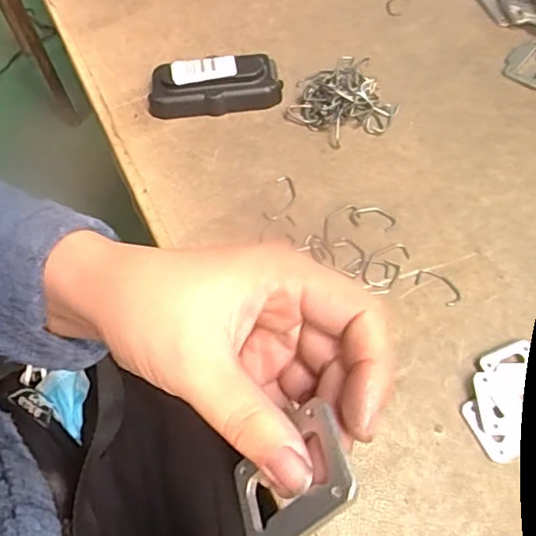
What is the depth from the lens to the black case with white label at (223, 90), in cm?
45.3
